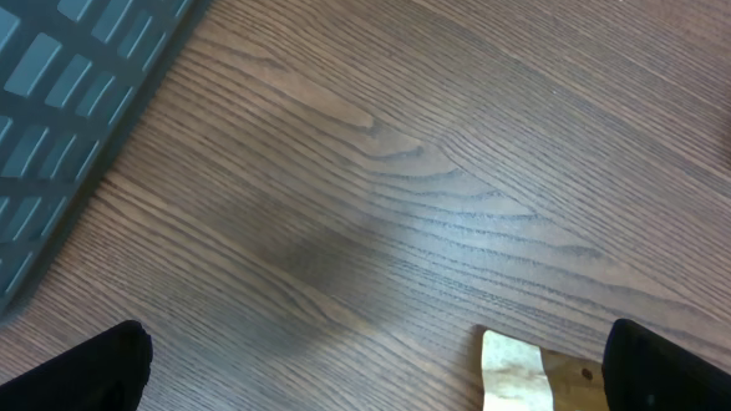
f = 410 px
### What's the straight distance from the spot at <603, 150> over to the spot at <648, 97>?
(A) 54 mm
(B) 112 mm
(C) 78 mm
(A) 54 mm

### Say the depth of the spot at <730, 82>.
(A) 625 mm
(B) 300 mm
(B) 300 mm

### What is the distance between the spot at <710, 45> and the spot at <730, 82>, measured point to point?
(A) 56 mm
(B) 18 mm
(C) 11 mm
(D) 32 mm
(D) 32 mm

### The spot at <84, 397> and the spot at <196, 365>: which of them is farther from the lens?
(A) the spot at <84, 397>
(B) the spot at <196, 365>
(B) the spot at <196, 365>

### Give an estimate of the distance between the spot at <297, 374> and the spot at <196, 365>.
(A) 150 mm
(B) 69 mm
(B) 69 mm

